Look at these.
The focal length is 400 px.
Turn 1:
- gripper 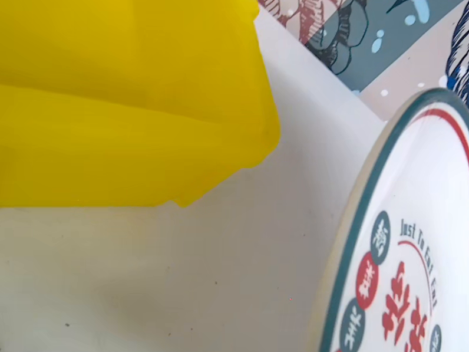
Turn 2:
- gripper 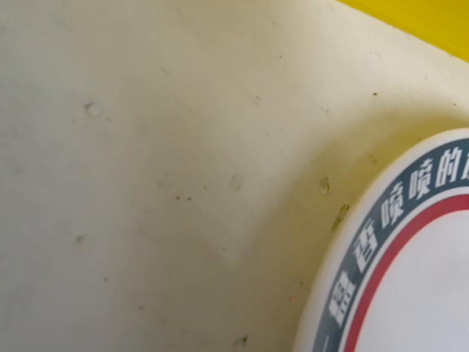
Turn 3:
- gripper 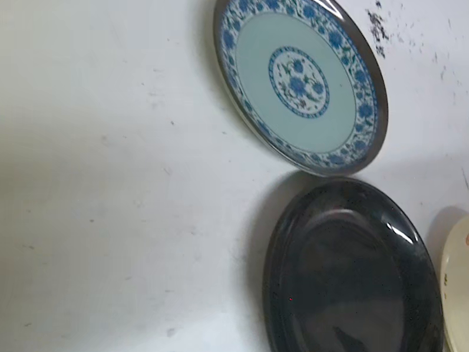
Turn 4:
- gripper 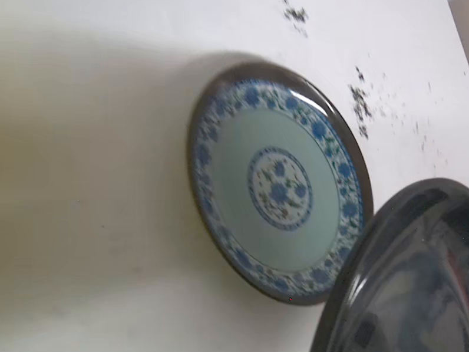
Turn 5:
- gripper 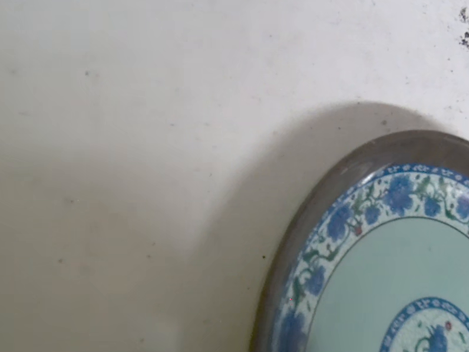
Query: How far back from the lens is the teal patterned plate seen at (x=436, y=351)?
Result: 12.0 cm
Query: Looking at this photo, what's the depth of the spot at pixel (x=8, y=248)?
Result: 9.2 cm
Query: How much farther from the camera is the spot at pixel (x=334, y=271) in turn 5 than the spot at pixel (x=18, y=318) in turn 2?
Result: 3.4 cm
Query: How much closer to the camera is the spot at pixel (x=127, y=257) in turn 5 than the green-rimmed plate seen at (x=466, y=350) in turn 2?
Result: 2.1 cm
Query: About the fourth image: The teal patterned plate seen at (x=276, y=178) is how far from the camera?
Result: 26.6 cm
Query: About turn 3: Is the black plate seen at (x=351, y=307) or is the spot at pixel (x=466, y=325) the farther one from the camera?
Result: the spot at pixel (x=466, y=325)
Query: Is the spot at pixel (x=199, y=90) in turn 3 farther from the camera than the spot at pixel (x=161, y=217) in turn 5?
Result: yes
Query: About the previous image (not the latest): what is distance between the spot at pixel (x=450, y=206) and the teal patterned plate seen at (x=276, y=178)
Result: 13.6 cm
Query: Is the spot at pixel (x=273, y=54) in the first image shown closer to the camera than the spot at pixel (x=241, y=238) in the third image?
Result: no
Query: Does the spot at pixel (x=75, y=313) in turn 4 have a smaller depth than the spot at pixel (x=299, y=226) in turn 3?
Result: yes
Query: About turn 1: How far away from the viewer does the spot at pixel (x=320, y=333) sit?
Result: 7.8 cm
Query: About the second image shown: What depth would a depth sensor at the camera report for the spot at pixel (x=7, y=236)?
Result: 8.1 cm
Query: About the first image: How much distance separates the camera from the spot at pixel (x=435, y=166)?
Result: 16.3 cm
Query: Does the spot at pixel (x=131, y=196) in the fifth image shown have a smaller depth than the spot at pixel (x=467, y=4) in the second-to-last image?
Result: yes
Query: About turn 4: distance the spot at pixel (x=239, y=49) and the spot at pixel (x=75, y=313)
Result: 19.0 cm
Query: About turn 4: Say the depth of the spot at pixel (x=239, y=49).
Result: 28.9 cm
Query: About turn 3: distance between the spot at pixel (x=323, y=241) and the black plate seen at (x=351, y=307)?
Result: 4.4 cm
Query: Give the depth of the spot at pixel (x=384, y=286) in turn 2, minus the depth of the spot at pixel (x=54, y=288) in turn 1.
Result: -9.2 cm
